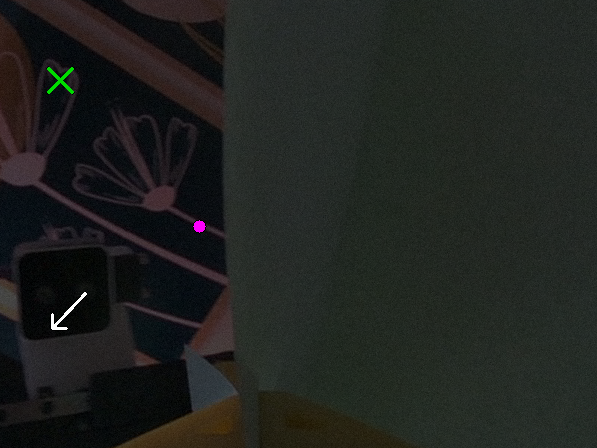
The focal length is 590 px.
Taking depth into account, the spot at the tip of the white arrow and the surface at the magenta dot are 486 mm apart.
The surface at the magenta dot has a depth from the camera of 739 mm.
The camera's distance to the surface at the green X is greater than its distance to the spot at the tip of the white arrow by 418 mm.
